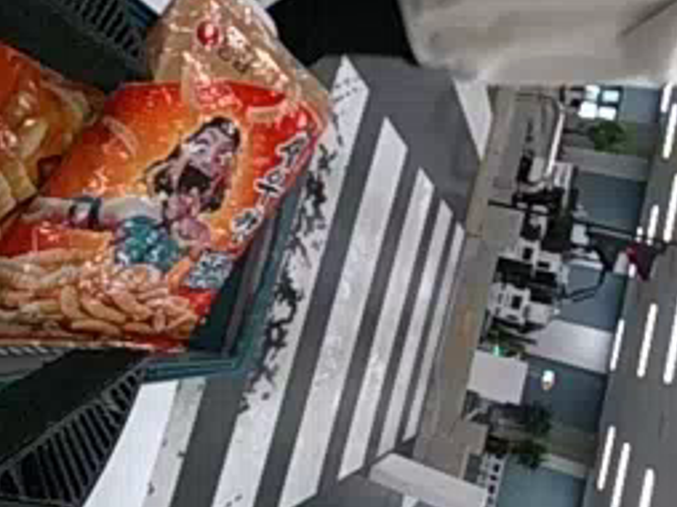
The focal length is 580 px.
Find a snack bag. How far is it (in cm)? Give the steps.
Pixel: (110, 262)
Opposite edges: (59, 342), (270, 33)
Size in pixels = √((270 − 59)² + (342 − 33)²) = 374 px
Actual size ≈ 21.5 cm
Depth = focal length × actual size ÷ size in pixels = 580 × 21.5 ÷ 374 = 33.3 cm
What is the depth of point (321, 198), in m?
2.749
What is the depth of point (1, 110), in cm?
29.3
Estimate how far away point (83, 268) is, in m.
0.310
